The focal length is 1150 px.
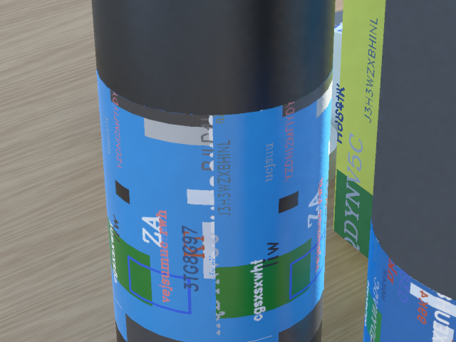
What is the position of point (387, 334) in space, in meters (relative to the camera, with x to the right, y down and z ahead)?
(0.046, 0.047, 0.329)

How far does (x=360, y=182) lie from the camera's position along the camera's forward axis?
570 mm

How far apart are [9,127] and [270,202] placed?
33.3cm

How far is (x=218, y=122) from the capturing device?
0.392 metres

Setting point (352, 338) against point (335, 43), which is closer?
point (352, 338)

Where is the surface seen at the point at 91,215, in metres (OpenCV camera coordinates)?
(-0.074, 0.024, 0.622)

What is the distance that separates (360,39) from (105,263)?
0.563ft

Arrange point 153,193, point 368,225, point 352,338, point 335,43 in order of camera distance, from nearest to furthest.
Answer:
point 153,193 < point 352,338 < point 368,225 < point 335,43

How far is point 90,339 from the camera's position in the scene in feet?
1.744

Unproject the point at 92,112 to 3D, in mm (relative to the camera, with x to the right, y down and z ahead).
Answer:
(-86, -37, 725)

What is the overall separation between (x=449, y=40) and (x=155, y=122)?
5.90 inches

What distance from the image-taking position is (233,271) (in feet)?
1.392

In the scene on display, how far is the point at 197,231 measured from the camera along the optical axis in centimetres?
41.5

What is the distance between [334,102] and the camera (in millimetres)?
669

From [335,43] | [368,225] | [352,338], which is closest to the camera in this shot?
[352,338]

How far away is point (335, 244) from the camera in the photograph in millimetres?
596

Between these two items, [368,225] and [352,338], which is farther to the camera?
[368,225]

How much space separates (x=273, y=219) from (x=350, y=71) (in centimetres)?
15.4

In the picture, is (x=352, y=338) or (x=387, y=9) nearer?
(x=387, y=9)

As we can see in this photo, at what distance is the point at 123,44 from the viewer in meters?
0.391

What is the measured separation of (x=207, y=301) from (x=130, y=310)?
0.039 meters

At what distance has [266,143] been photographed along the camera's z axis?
0.401m

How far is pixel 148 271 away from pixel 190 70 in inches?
3.54
